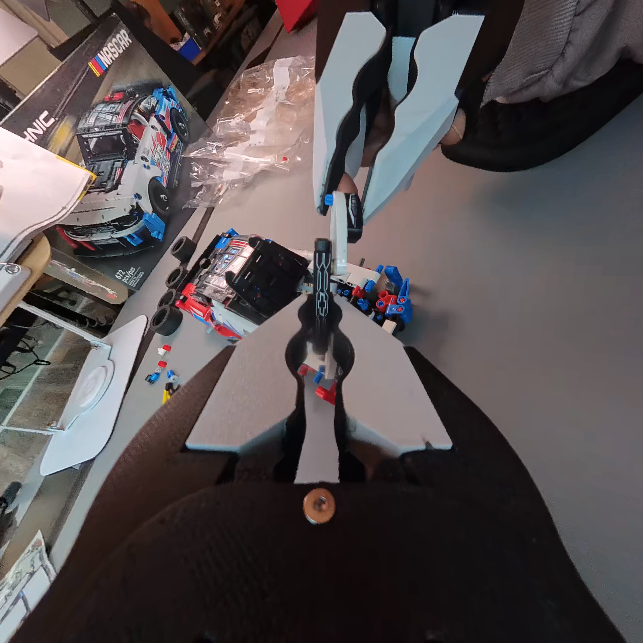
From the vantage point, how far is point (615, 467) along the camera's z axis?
127 mm

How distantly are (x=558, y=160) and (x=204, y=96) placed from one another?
989 mm

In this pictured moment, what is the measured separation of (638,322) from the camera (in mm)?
146

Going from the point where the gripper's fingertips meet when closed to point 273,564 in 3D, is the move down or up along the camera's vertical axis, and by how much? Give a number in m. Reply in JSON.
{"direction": "down", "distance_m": 0.053}

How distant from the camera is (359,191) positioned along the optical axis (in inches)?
12.65

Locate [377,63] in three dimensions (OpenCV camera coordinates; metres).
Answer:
(0.027, -0.126, 0.131)

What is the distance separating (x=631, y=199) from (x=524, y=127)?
9.8cm

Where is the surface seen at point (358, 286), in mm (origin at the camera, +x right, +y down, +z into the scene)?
(30, -28, 216)

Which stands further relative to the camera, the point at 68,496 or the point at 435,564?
the point at 68,496

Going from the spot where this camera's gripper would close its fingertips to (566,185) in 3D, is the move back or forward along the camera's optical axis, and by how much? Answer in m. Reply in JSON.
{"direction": "forward", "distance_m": 0.049}

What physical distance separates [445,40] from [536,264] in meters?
0.14

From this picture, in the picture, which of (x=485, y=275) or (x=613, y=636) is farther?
(x=485, y=275)

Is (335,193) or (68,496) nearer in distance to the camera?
(335,193)

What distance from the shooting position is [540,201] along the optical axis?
20.6 cm

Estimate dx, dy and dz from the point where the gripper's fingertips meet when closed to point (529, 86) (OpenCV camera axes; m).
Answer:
(0.156, -0.162, 0.050)

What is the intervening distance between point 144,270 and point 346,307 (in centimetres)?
57.2

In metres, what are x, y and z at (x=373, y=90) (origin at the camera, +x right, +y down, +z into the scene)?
(0.027, -0.122, 0.142)

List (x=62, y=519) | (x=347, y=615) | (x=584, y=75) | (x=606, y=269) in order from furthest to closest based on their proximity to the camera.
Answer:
(x=62, y=519), (x=584, y=75), (x=606, y=269), (x=347, y=615)

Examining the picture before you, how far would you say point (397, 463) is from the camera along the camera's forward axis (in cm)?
6.1

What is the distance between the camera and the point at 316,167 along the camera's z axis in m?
0.13

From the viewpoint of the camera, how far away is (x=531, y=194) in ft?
0.70

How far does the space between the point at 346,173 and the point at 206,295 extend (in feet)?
0.55

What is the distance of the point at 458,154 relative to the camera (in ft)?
0.85

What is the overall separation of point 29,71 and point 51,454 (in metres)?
0.67

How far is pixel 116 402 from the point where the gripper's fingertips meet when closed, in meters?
0.38

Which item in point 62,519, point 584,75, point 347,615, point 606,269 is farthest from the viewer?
point 62,519

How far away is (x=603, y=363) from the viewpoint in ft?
0.48
